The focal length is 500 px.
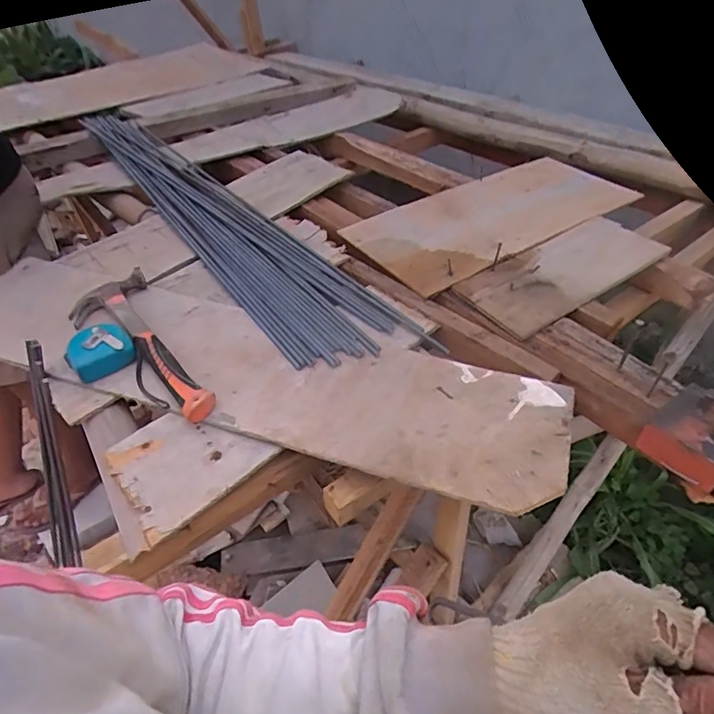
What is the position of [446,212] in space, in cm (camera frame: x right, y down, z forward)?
(16.8, -27.2, 95.0)

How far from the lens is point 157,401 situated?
0.642 metres

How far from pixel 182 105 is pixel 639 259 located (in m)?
1.284

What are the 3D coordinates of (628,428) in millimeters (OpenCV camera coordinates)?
(331, 87, 616)

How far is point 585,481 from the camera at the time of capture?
131.2cm

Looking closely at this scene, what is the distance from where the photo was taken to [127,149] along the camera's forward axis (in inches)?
45.25

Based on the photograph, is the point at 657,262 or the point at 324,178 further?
the point at 324,178

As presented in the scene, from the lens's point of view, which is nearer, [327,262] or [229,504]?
[229,504]

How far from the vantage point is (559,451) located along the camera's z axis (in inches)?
22.43

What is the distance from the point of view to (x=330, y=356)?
68.2 centimetres

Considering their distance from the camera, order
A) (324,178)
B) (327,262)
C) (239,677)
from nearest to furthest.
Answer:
(239,677) → (327,262) → (324,178)

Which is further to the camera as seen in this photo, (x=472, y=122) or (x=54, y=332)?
(x=472, y=122)

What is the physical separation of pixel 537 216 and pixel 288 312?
52.3 cm

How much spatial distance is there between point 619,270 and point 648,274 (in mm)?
83

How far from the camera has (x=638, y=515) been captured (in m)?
1.682

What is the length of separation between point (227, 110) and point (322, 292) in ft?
2.843

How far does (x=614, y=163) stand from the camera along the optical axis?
122.0 centimetres

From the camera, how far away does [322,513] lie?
142.8 centimetres

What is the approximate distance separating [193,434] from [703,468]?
588 mm

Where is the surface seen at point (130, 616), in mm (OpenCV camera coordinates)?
(-131, 150, 291)

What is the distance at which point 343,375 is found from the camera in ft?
2.190

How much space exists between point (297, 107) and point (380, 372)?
109.5 centimetres

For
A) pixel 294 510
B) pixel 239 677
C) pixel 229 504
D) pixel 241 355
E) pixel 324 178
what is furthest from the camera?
pixel 294 510
